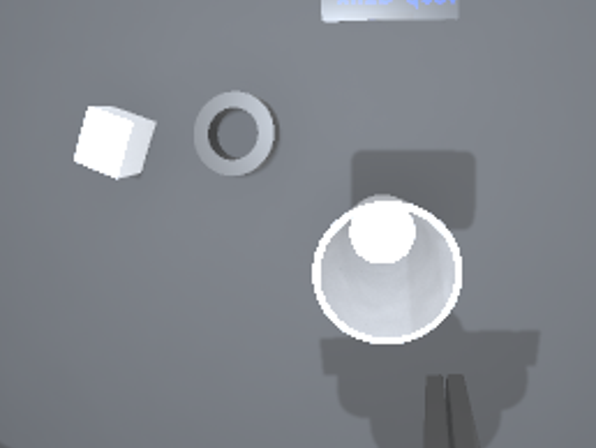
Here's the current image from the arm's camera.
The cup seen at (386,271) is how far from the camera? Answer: about 290 mm
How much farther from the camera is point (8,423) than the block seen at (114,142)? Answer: about 113 mm
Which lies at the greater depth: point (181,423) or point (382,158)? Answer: point (181,423)
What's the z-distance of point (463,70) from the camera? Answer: about 275 mm
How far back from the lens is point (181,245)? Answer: about 325 mm
